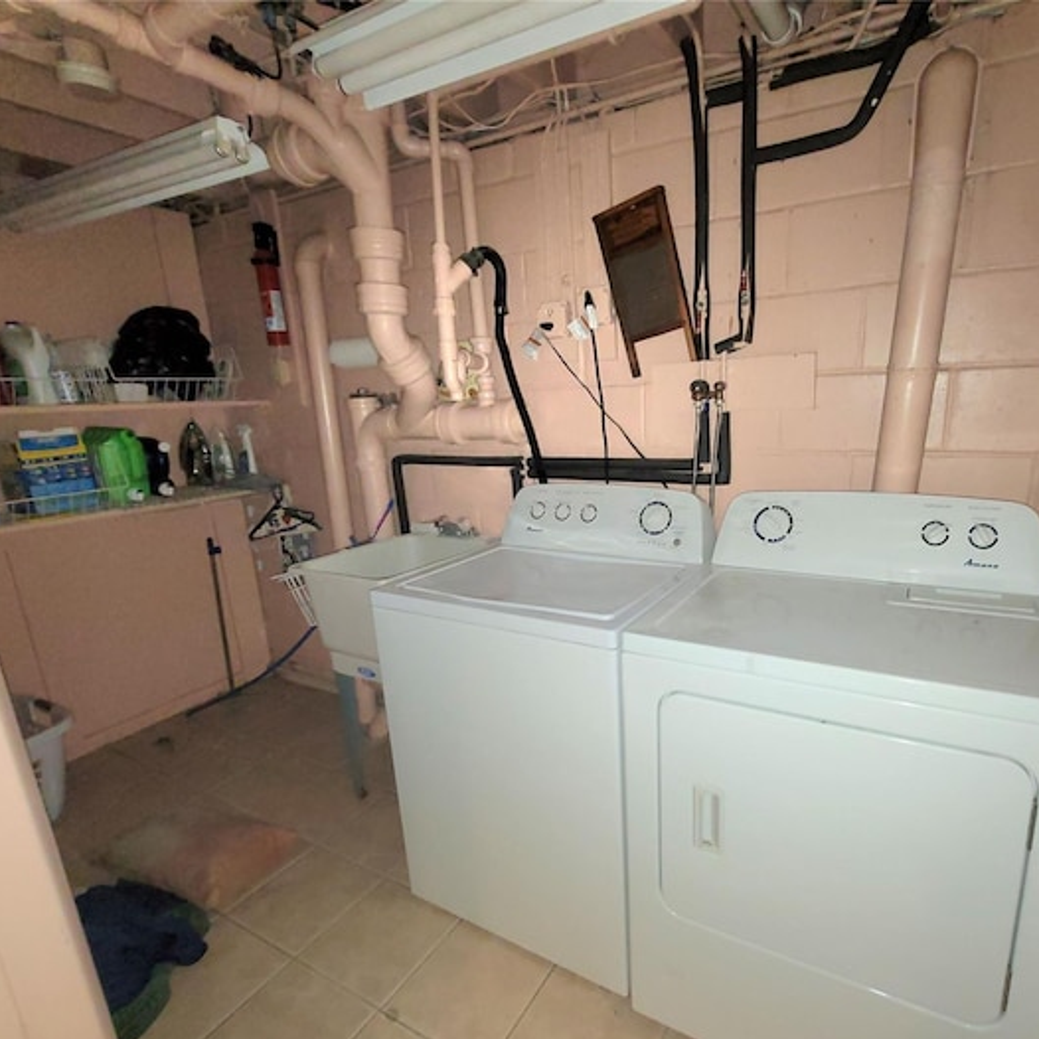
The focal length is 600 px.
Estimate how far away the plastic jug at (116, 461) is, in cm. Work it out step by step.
Edges: (100, 426), (123, 506)
Real size ≈ 35.7 cm
Size in the image = √((123 − 100)² + (506 − 426)²) = 83 px
Distance = focal length × real size ÷ size in the image = 600 × 35.7 ÷ 83 = 258.1 cm
